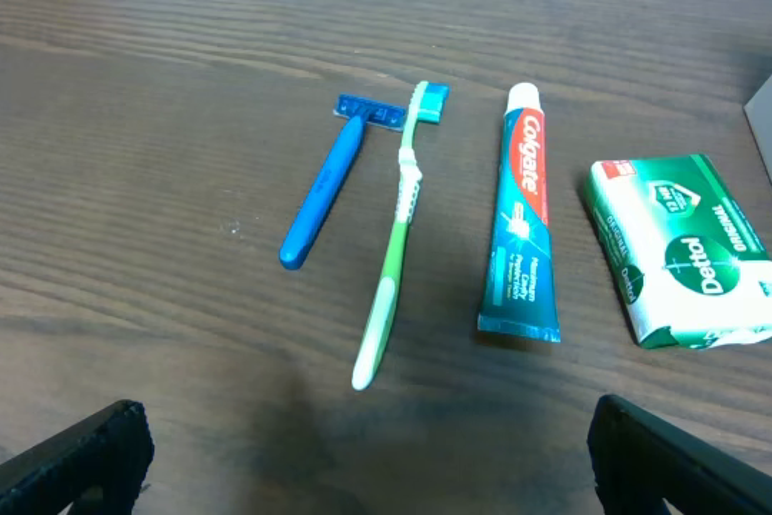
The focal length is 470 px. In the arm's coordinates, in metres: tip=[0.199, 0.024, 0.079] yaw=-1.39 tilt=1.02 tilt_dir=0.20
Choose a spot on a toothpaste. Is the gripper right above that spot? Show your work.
Toothpaste: at (518, 314)
Spot straight below the gripper: (359, 481)
Error right in the image ≈ 0.066 m
Error up in the image ≈ 0.063 m
Image right, in the arm's axes = (cos(yaw), sin(yaw)) = (cos(-1.39), sin(-1.39)) = (0.180, -0.984)
Image up, in the arm's axes = (-sin(yaw), cos(yaw)) = (0.984, 0.180)
Move = error right × image right + error up × image up = 0.066 × (0.180, -0.984) + 0.063 × (0.984, 0.180) = (0.074, -0.054) m
Target = tip + move = (0.199, 0.024) + (0.074, -0.054) = (0.273, -0.030) m
Distance to move = √(0.074² + (-0.054)²) = 0.092 m
Lined up (within 0.02 m)? 0.092 ≥ 0.02, so no
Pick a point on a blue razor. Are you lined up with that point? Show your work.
Blue razor: at (365, 112)
Spot straight below the gripper: (359, 481)
Error right in the image ≈ 0.002 m
Error up in the image ≈ 0.189 m
Image right, in the arm's axes = (cos(yaw), sin(yaw)) = (cos(-1.39), sin(-1.39)) = (0.180, -0.984)
Image up, in the arm's axes = (-sin(yaw), cos(yaw)) = (0.984, 0.180)
Move = error right × image right + error up × image up = 0.002 × (0.180, -0.984) + 0.189 × (0.984, 0.180) = (0.186, 0.032) m
Target = tip + move = (0.199, 0.024) + (0.186, 0.032) = (0.385, 0.056) m
Distance to move = √(0.186² + 0.032²) = 0.189 m
Lined up (within 0.02 m)? 0.189 ≥ 0.02, so no
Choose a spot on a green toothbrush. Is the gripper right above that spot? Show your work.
Green toothbrush: at (429, 97)
Spot straight below the gripper: (359, 481)
Error right in the image ≈ 0.039 m
Error up in the image ≈ 0.197 m
Image right, in the arm's axes = (cos(yaw), sin(yaw)) = (cos(-1.39), sin(-1.39)) = (0.180, -0.984)
Image up, in the arm's axes = (-sin(yaw), cos(yaw)) = (0.984, 0.180)
Move = error right × image right + error up × image up = 0.039 × (0.180, -0.984) + 0.197 × (0.984, 0.180) = (0.201, -0.003) m
Target = tip + move = (0.199, 0.024) + (0.201, -0.003) = (0.400, 0.021) m
Distance to move = √(0.201² + (-0.003)²) = 0.201 m
Lined up (within 0.02 m)? 0.201 ≥ 0.02, so no
